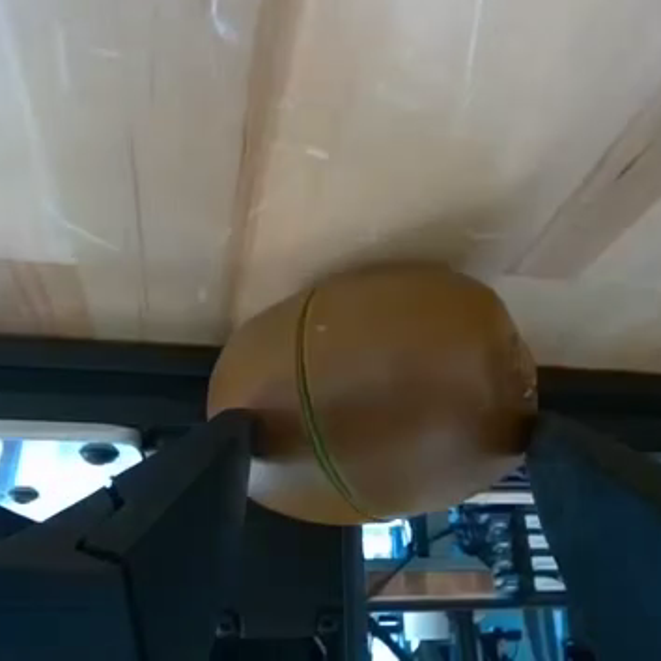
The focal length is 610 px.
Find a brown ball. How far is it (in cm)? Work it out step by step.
Location: (376, 417)
Edge pixels: (318, 281), (432, 510)
Span in pixels = sqrt((432 - 318)**2 + (510 - 281)**2) = 256 px
Physical span ~ 4.7 cm
Distance = focal length * physical span / span in pixels = 610 * 4.7 / 256 = 11.2 cm
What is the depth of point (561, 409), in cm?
17.2
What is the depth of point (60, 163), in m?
0.10
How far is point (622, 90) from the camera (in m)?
0.09
